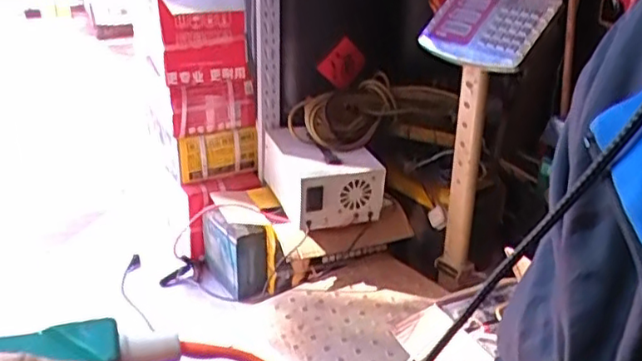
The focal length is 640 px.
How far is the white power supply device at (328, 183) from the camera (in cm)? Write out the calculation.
Opposite edges: (263, 178), (385, 178)
Physical span ≈ 28.2 cm
Span in the image = 385 − 263 = 122 px
Distance from the camera = focal length × physical span / span in the image = 640 × 28.2 / 122 = 147.9 cm
